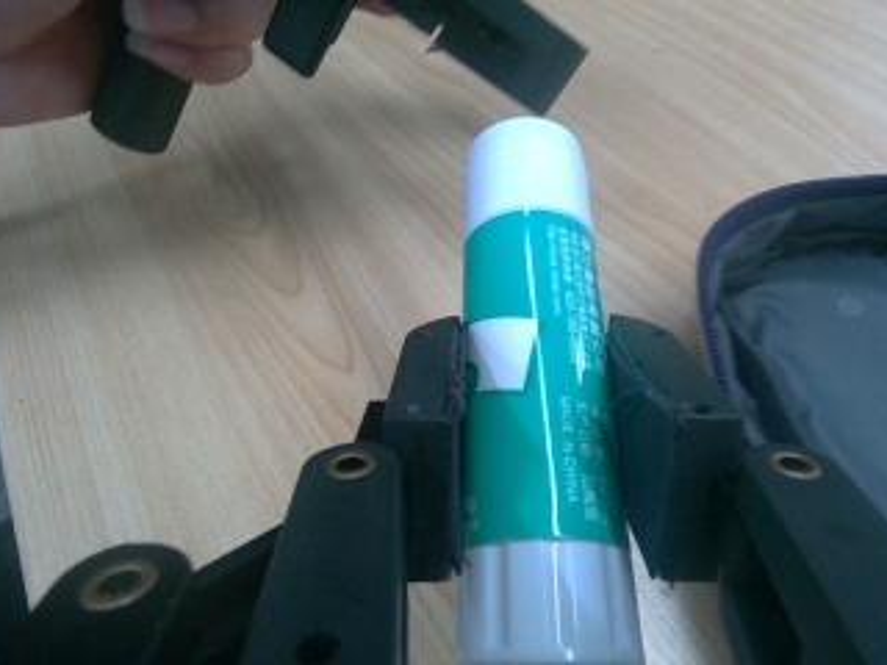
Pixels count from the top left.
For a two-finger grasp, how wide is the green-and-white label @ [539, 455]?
Approximately 0.020m.
